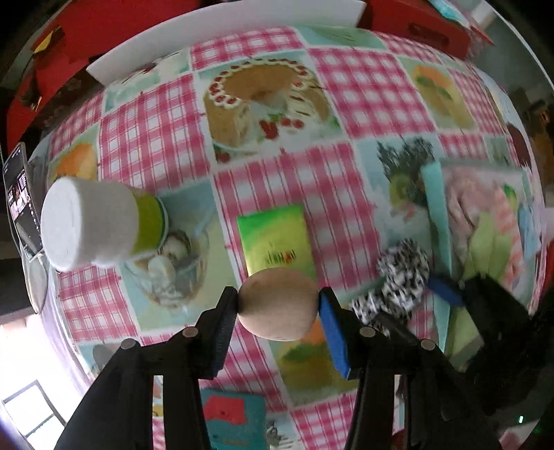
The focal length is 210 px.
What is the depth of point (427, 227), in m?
0.15
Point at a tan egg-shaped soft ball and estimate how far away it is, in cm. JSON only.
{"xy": [277, 299], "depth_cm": 10.9}
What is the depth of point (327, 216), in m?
0.15
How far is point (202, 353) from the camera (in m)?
0.07
